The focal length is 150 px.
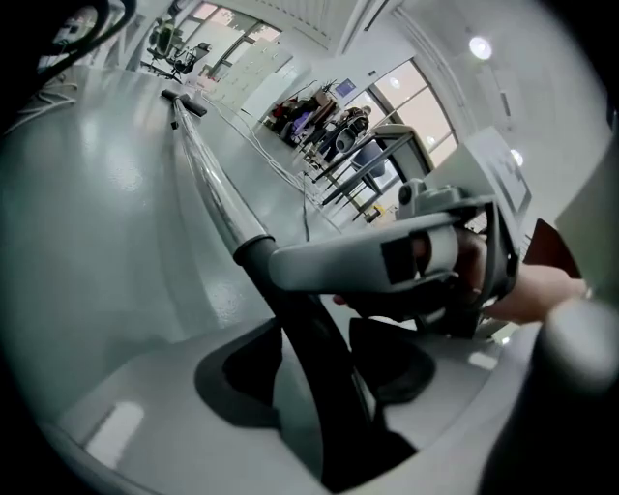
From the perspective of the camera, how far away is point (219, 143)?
372mm

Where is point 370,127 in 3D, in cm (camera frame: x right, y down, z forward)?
(153.7, -324.5, 308.7)

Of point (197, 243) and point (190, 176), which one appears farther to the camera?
point (190, 176)

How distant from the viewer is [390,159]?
1146mm

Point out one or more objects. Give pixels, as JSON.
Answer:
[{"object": "chrome vacuum wand", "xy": [208, 184]}]

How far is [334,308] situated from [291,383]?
0.17 m

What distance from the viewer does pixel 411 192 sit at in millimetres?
114

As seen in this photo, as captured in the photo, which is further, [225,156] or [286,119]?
[286,119]

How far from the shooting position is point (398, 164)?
1.16 metres

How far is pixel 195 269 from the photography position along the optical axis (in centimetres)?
13.9

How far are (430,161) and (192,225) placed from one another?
1190 mm

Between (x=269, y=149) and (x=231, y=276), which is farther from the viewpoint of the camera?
(x=269, y=149)

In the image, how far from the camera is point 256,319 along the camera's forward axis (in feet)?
0.52

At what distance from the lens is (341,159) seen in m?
1.25

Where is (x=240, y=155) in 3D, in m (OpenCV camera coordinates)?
(-0.256, -0.328, 0.431)

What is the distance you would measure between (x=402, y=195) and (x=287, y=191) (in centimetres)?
47.2

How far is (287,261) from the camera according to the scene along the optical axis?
0.09 meters

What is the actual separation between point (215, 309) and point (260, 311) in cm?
5.6
